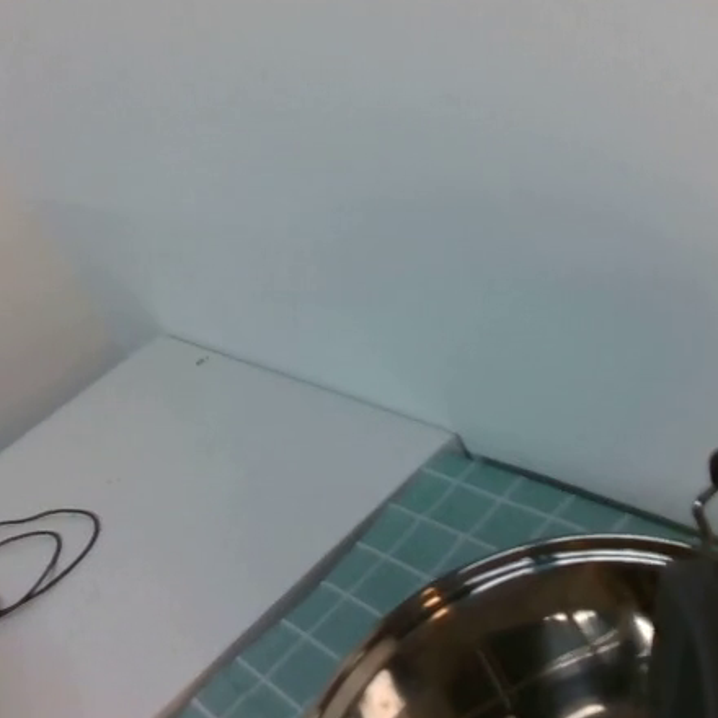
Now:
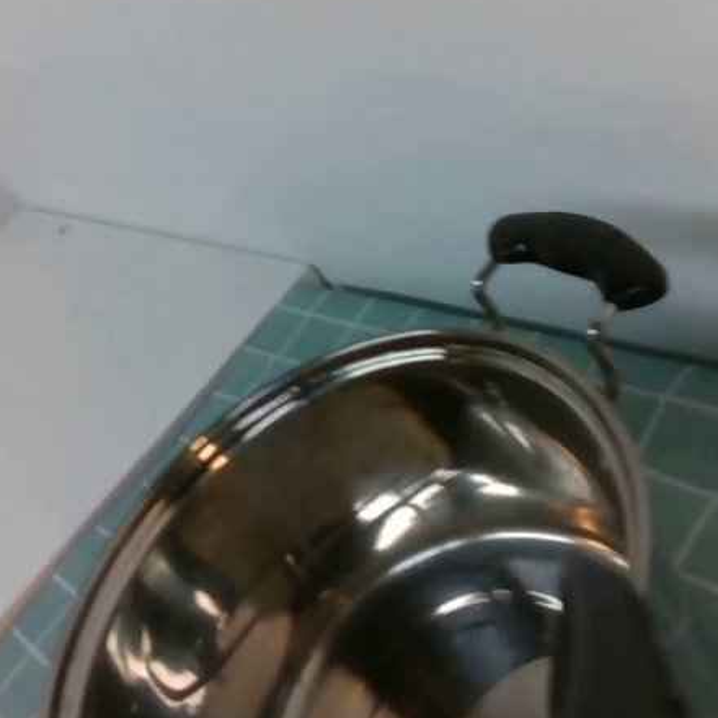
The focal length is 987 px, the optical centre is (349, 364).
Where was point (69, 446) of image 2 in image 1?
[207, 573]
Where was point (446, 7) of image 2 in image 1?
[675, 255]
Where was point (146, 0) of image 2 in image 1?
[369, 197]
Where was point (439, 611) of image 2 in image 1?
out of view
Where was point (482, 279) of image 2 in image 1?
[701, 501]
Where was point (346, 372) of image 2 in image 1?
[549, 558]
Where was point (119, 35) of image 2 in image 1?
[331, 218]
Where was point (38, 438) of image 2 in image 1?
[175, 561]
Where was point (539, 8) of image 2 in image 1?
out of view
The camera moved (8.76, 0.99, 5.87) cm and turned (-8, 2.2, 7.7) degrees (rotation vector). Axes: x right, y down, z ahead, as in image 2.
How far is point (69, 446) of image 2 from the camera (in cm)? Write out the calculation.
In image 1: (207, 573)
Lens distortion: small
With the camera's turn undone = (207, 573) rotated by (8, -2.2, -7.7) degrees = (191, 453)
Disparity in x = 191 − 69 = 122 px
Pixels from centre = 191 − 349 = -158 px
Depth = (focal length × move right − pixels from centre × move ahead) / disparity = (987 × 8.76 − (-158) × 5.87) / 122 = (8646.12 − (-927.46)) / 122 = 9573.58 / 122 = 78.5 cm
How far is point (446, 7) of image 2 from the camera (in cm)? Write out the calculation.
In image 1: (675, 255)
Lens distortion: small
With the camera's turn undone = (675, 255) rotated by (8, -2.2, -7.7) degrees = (615, 73)
Disparity in x = 615 − 446 = 169 px
Pixels from centre = 615 − 349 = 266 px
Depth = (focal length × move right − pixels from centre × move ahead) / disparity = (987 × 8.76 − 266 × 5.87) / 169 = (8646.12 − 1561.42) / 169 = 7084.7 / 169 = 41.9 cm
